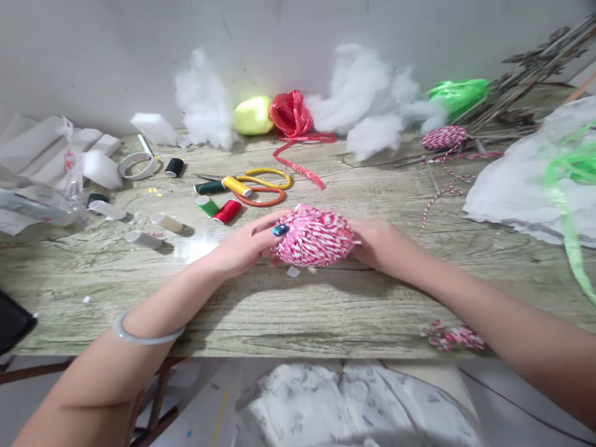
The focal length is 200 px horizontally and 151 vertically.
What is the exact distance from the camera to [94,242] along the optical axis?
28.9 centimetres

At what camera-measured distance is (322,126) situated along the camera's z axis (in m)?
0.397

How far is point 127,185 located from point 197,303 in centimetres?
35.7

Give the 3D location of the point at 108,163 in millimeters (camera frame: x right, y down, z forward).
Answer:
(-388, -165, 347)

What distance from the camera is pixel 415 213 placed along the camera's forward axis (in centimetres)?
32.2

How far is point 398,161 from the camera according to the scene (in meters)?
0.378

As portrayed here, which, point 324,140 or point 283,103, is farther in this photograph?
point 324,140

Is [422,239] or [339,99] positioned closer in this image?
[422,239]

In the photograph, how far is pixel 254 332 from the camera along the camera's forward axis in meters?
0.231

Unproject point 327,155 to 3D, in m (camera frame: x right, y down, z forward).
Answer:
(0.056, -0.175, 0.391)

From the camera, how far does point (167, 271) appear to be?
10.41 inches

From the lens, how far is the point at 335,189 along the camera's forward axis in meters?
0.346

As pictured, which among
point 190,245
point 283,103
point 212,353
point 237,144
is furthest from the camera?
point 237,144

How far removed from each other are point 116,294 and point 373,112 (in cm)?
56.5

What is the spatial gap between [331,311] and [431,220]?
22.4 centimetres

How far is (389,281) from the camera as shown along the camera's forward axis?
26.8cm

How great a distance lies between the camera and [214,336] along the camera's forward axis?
0.226 metres

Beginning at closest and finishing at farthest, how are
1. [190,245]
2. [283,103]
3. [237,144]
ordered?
[190,245] → [283,103] → [237,144]

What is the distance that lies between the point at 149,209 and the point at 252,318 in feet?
0.980

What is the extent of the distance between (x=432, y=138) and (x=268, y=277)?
0.407 meters

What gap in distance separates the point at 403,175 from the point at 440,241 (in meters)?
0.154

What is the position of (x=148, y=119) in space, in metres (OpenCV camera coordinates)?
(-0.299, -0.278, 0.350)

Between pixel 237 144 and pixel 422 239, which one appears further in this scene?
pixel 237 144
